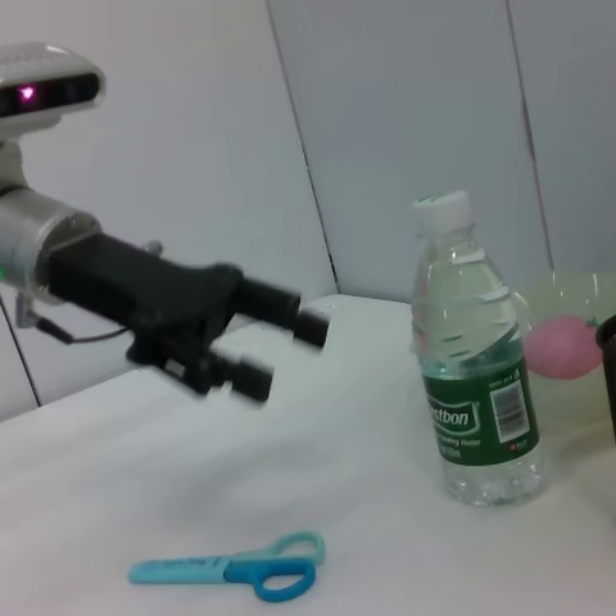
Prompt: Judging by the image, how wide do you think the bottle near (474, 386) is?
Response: Approximately 2.4 in

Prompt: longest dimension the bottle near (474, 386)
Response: Approximately 7.1 in

